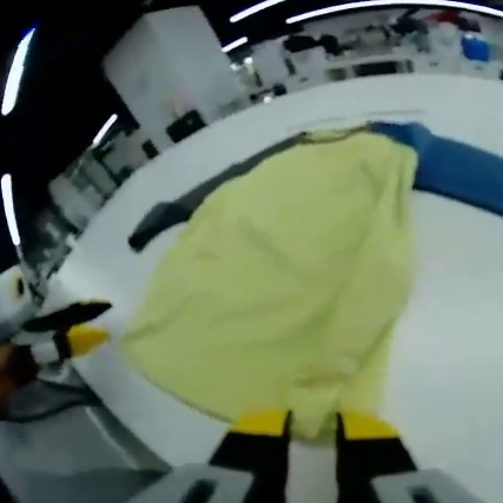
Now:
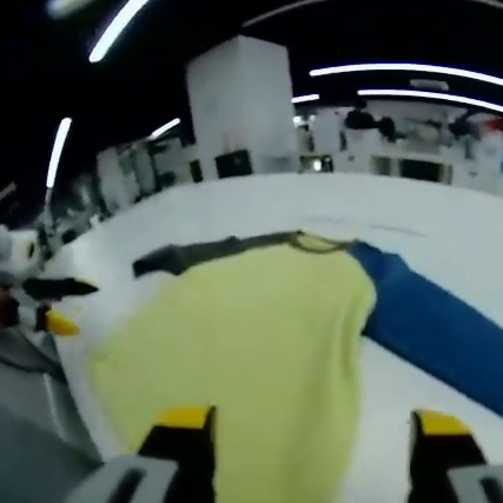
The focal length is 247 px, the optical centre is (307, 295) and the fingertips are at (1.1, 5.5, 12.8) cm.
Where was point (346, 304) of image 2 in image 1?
[389, 169]
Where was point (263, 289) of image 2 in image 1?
[294, 187]
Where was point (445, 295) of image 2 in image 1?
[477, 150]
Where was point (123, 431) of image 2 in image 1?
[189, 399]
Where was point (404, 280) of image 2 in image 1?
[436, 141]
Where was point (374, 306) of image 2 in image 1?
[417, 164]
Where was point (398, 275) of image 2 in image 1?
[428, 138]
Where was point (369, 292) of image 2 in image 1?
[408, 154]
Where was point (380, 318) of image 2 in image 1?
[427, 172]
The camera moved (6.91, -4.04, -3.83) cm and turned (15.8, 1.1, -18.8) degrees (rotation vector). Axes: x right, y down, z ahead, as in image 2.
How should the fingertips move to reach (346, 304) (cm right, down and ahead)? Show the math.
Match in image 1: (389, 169)
Lens distortion: too large to triangulate
Depth by eye ≈ 28.8 cm
Right of the camera = (x - centre x) * depth / focal length = (346 - 307) * 28.8 / 247 = 4.5 cm
Down from the camera = (y - centre y) * depth / focal length = (304 - 295) * 28.8 / 247 = 1.0 cm
From the fingertips = (right, down, depth) - fingertips = (4.5, 1.0, 28.8) - (1.1, 5.5, 12.8) = (3.4, -4.5, 16.0) cm
Between the fingers? no
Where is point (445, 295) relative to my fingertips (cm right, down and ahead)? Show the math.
Match in image 1: (477, 150)
Lens distortion: too large to triangulate
Depth by eye ≈ 29.1 cm
Right of the camera ≈ 18.3 cm
Down from the camera ≈ 0.0 cm
From the fingertips = (right, down, depth) - fingertips = (18.3, 0.0, 29.1) - (1.1, 5.5, 12.8) = (17.2, -5.5, 16.3) cm
Between the fingers? no
